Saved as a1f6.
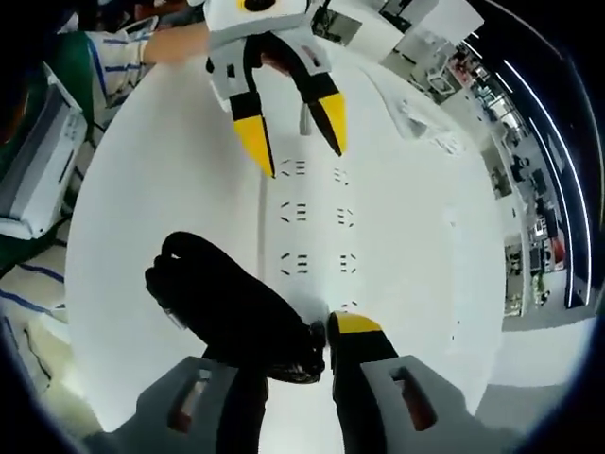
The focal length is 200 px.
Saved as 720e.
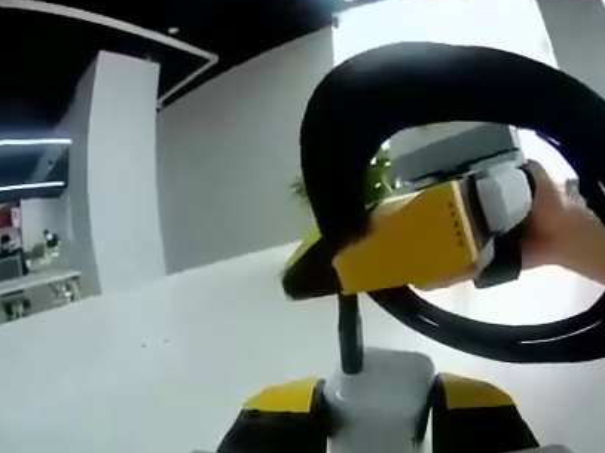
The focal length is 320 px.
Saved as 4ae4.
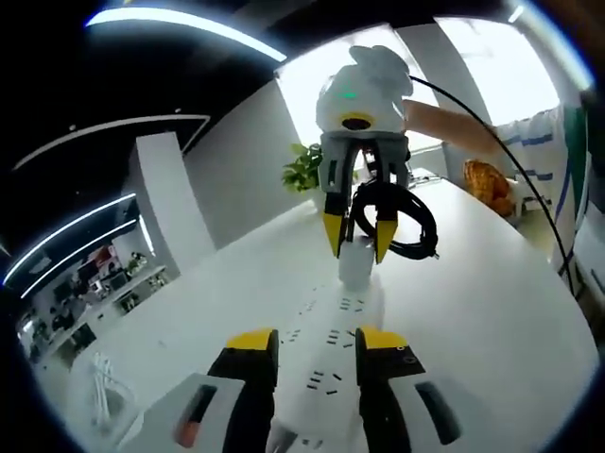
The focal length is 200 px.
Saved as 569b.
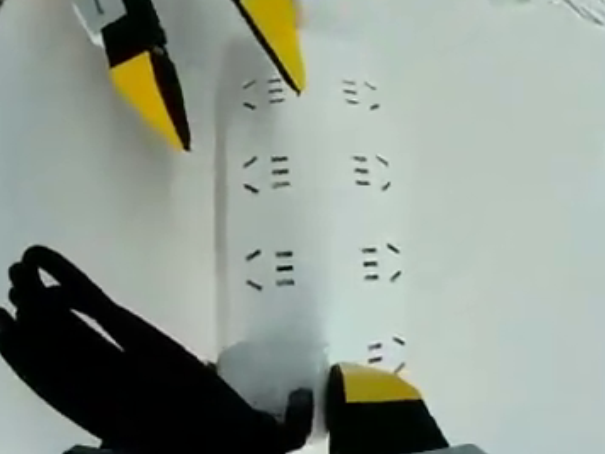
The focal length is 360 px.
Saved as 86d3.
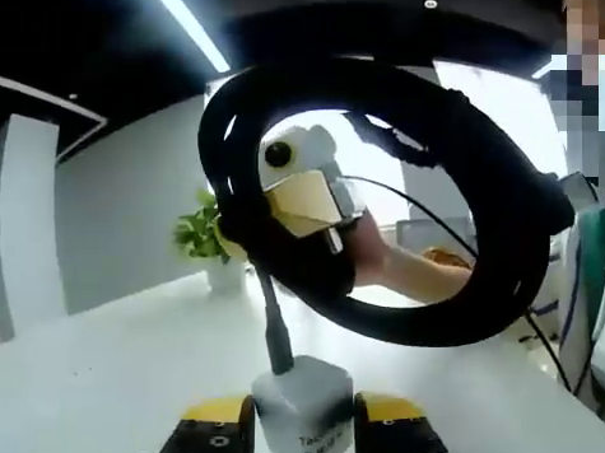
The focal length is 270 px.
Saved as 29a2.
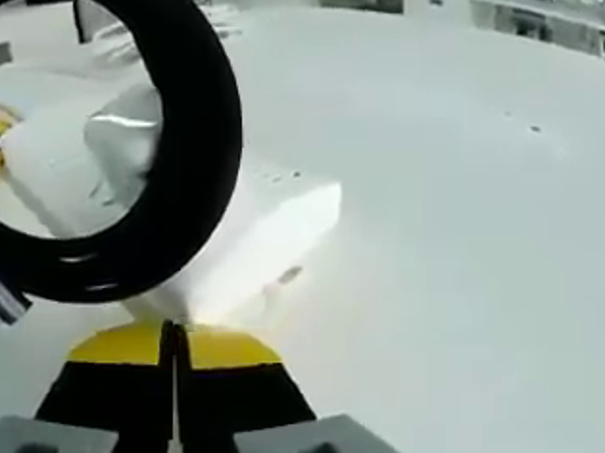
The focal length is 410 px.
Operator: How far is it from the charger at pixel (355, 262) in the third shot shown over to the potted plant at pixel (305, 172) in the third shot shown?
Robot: 30.3 inches.
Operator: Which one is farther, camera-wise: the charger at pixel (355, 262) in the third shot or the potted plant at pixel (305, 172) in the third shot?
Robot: The potted plant.
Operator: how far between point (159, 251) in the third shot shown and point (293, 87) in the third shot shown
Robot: 112.8 inches.
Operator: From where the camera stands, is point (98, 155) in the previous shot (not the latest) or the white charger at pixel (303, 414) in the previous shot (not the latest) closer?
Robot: The white charger at pixel (303, 414) in the previous shot (not the latest).
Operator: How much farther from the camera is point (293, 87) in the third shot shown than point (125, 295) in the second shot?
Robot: 51.1 inches.
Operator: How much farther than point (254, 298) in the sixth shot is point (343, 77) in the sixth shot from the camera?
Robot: 9.6 inches.
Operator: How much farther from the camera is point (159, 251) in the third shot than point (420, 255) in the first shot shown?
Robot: 77.6 inches.
